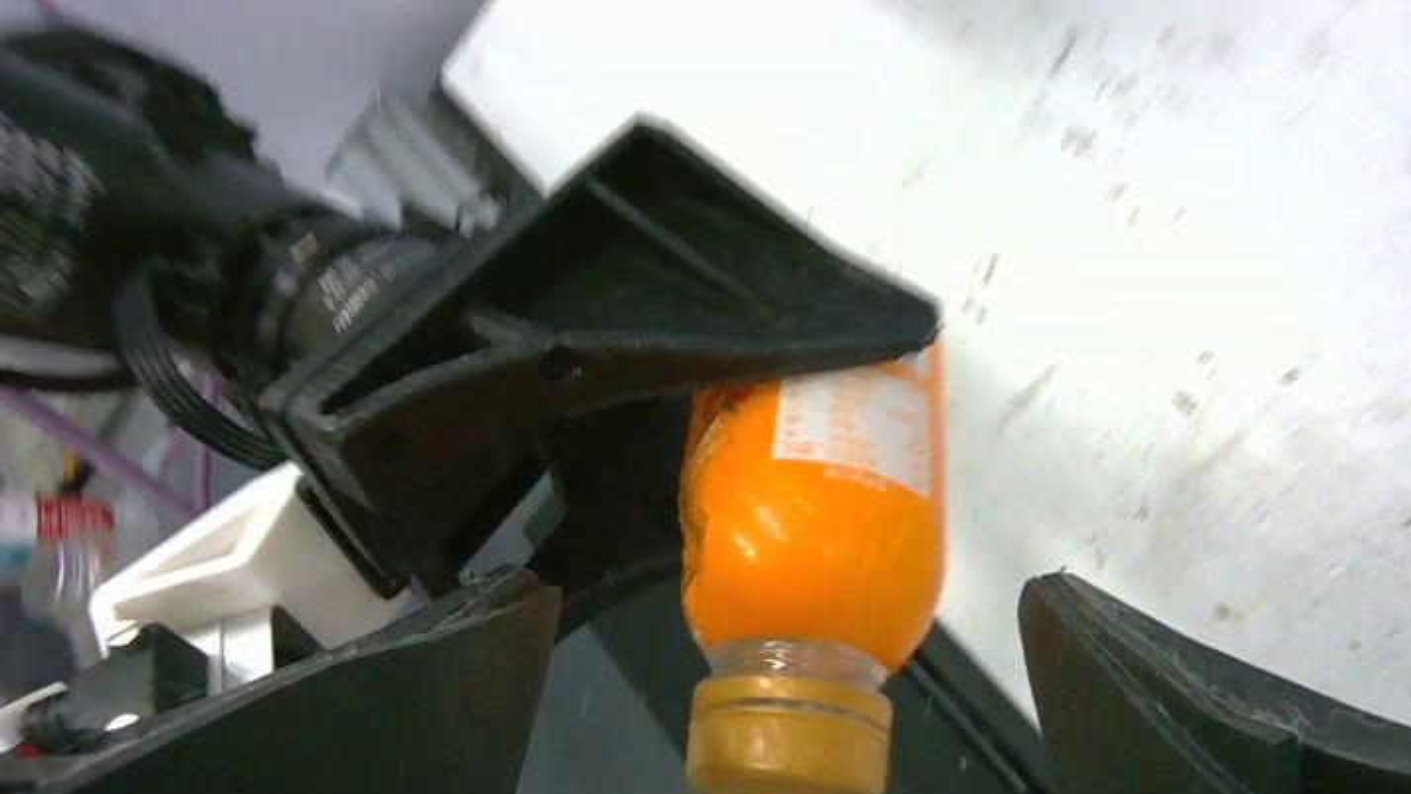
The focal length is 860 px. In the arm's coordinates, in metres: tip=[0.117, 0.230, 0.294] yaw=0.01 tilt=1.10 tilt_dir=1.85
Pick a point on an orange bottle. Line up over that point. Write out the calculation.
Orange bottle: pixel (810, 480)
Spot straight below the gripper: (823, 582)
Offset right in the image ~ -0.002 m
Offset up in the image ~ 0.019 m
Image right, in the arm's axes = (cos(yaw), sin(yaw)) = (cos(0.01), sin(0.01)) = (1.000, 0.010)
Image up, in the arm's axes = (-sin(yaw), cos(yaw)) = (-0.010, 1.000)
Move = offset right * image right + offset up * image up = -0.002 * (1.000, 0.010) + 0.019 * (-0.010, 1.000) = (-0.002, 0.019) m
New position = tip + move = (0.117, 0.230) + (-0.002, 0.019) = (0.115, 0.249) m
Distance to move = sqrt((-0.002)**2 + 0.019**2) = 0.019 m
Lined up before the move (within 0.02 m)? 0.019 < 0.02, so yes
